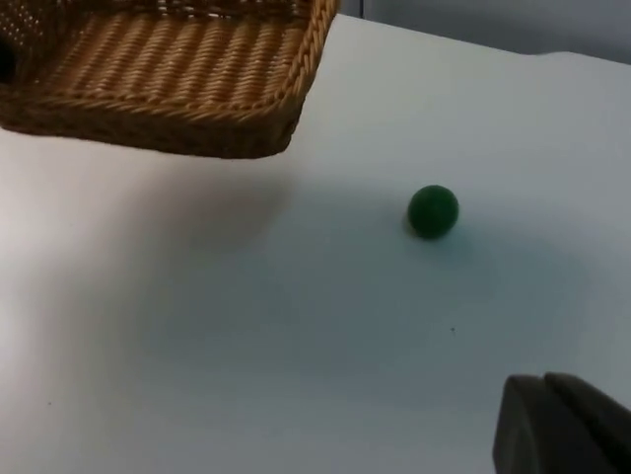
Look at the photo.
[INFO] measured distance point column 117, row 111 to the ball at pixel column 433, row 211: 10.0 inches.
[INFO] far object the ball at pixel column 433, row 211 vs point column 350, row 137: Point column 350, row 137.
[INFO] distance from camera to point column 171, row 400: 16.6 inches.
[INFO] distance from camera to point column 213, row 221: 21.1 inches.
